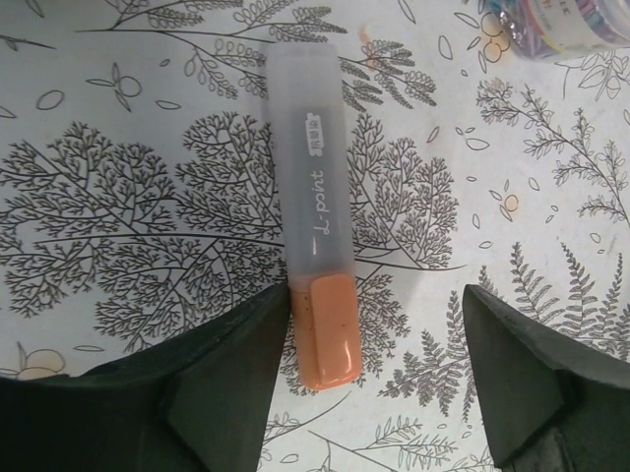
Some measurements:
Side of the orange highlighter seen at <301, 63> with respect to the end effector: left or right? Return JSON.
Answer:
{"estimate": "left"}
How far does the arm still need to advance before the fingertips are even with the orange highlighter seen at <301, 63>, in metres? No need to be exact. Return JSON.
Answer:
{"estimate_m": 0.04}
